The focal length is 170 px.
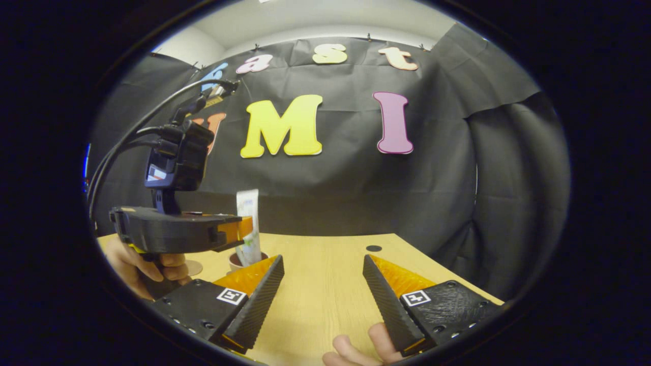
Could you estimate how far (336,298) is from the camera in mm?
254

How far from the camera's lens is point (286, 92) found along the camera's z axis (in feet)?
2.07

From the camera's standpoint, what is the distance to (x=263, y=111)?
0.63 meters

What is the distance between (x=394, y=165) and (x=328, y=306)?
0.56 m

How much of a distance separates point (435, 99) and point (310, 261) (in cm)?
90.1

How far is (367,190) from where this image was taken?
0.61 metres

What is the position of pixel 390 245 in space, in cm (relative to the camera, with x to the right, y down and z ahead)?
(22.1, 23.4, 50.9)

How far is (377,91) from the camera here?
0.58 meters

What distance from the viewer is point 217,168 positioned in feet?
1.97

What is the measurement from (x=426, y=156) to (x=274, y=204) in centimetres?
65.1

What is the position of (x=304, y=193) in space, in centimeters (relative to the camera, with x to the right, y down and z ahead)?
(-8.7, 2.7, 61.6)

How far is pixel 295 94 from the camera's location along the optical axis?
2.068 feet

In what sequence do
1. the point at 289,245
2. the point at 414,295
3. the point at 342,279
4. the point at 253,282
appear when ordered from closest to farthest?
1. the point at 414,295
2. the point at 253,282
3. the point at 342,279
4. the point at 289,245

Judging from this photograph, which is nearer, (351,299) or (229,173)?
(351,299)

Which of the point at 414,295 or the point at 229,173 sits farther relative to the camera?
the point at 229,173

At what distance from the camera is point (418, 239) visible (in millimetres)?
595

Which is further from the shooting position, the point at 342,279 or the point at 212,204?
the point at 212,204

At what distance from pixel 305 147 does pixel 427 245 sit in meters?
0.71

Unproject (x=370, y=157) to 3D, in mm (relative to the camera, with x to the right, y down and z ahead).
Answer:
(162, -127, 590)

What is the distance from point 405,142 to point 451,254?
2.051ft

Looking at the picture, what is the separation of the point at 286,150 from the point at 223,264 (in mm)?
514

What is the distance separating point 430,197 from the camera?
57.3 cm

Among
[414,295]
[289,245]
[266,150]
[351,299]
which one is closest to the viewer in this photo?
[414,295]
